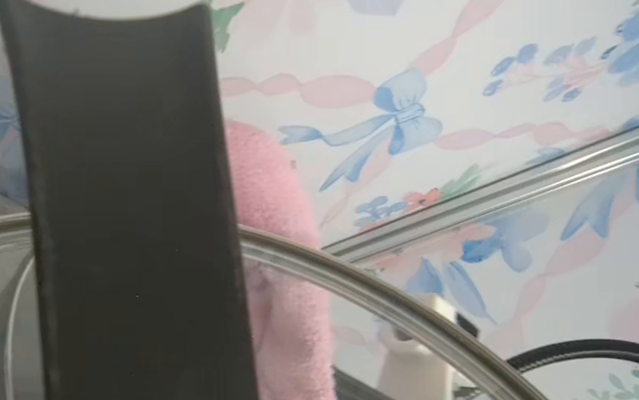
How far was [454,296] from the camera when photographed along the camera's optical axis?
858 millimetres

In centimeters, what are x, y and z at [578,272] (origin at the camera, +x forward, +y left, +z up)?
(83.5, -33.3, -10.3)

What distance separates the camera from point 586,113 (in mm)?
797

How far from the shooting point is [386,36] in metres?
0.560

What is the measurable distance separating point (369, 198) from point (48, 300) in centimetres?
74.0

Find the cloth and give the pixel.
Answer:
(293, 374)

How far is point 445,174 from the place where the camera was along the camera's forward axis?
81.3 cm

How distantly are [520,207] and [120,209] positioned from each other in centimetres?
85.9

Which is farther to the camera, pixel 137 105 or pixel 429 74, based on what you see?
pixel 429 74

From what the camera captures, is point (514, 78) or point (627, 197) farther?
point (627, 197)

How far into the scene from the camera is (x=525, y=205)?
2.906ft

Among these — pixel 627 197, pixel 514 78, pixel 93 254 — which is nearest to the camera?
pixel 93 254

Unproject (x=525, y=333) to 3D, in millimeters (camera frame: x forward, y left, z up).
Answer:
(817, -271, -179)

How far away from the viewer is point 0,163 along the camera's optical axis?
489mm

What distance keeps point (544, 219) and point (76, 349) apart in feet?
2.845

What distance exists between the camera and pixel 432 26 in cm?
56.9

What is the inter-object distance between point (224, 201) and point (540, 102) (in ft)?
2.303

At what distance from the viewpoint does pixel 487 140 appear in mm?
775
